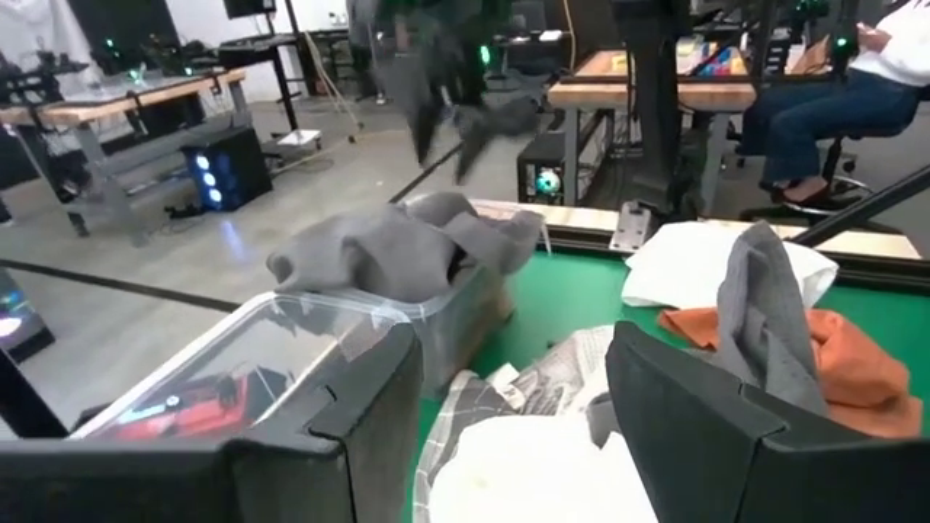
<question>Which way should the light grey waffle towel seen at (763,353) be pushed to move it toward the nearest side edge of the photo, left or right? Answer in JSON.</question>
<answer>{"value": "right"}</answer>
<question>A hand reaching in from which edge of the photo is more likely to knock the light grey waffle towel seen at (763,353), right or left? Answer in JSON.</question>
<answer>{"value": "right"}</answer>
